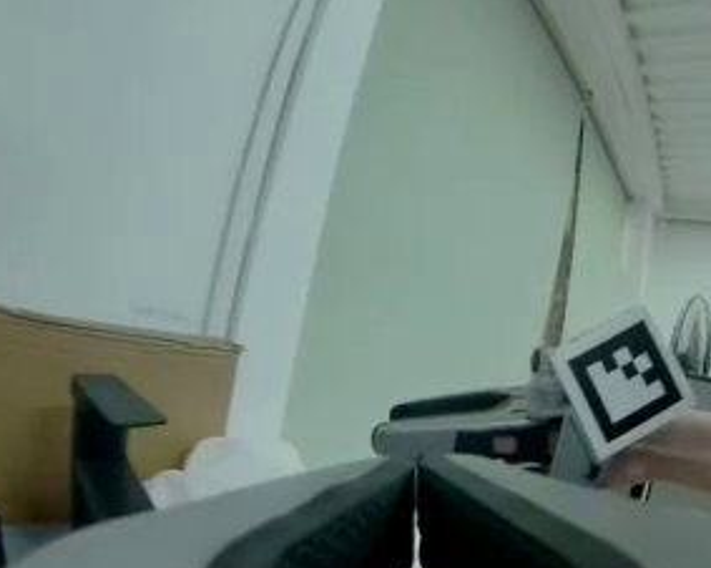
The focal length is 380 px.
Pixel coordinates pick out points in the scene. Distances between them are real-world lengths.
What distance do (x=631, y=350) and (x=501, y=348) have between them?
134.0 cm

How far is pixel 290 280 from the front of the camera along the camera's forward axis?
19.41 inches

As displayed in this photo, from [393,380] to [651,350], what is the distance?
0.825 meters

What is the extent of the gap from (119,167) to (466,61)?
1.051 m

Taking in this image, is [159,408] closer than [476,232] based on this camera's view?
Yes

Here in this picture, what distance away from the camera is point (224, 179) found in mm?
445

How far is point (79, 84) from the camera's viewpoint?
0.320 meters

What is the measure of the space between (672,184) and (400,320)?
3.696 metres

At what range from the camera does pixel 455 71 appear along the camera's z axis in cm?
99.9

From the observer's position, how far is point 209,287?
1.472 ft

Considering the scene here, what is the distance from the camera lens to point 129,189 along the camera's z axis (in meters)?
0.374

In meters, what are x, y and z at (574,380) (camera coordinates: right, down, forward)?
(0.118, 0.054, 0.182)

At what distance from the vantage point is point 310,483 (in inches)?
3.71

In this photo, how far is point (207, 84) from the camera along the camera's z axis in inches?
16.20

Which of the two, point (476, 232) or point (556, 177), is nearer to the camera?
point (476, 232)

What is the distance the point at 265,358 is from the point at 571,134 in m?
2.047

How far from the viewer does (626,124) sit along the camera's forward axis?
205.6 centimetres

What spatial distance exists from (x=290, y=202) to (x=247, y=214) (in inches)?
2.22

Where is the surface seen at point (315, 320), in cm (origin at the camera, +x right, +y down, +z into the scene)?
(-8.1, 7.3, 75.6)

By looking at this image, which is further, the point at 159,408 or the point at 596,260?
the point at 596,260

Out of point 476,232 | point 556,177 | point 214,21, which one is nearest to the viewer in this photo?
point 214,21

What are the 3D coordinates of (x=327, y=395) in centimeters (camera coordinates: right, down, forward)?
(-6.2, 24.1, 80.4)

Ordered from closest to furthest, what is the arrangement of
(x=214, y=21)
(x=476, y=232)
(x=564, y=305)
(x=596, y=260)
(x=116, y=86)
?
1. (x=116, y=86)
2. (x=214, y=21)
3. (x=476, y=232)
4. (x=564, y=305)
5. (x=596, y=260)
